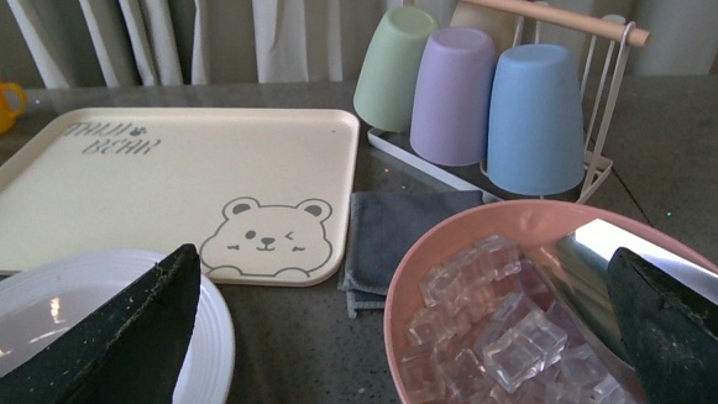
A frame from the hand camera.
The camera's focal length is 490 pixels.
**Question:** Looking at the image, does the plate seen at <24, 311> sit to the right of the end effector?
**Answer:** No.

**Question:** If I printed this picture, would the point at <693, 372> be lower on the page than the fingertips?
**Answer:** Yes.

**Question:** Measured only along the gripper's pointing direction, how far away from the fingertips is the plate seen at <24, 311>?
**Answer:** The approach depth from the fingertips to the plate seen at <24, 311> is about 0.165 m.

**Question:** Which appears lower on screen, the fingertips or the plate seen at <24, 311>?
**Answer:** In the shot, the plate seen at <24, 311> appears lower than the fingertips.

